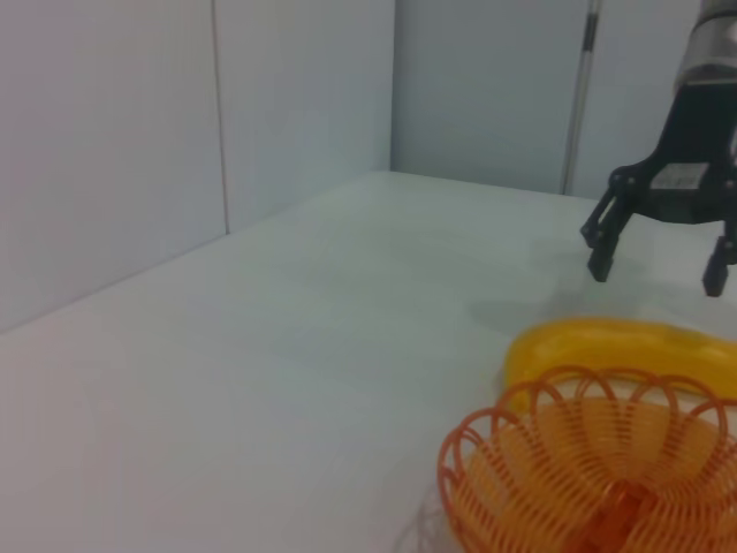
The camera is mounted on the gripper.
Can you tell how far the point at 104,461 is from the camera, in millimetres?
Around 361 millimetres.

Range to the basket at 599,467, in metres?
Around 0.346 metres.

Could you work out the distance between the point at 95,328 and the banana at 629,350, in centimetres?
roughly 35.8 centimetres

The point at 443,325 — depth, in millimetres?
Its depth is about 514 millimetres.

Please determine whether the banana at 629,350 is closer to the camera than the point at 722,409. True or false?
false

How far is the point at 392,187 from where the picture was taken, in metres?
The camera is 0.869 metres from the point at 392,187.

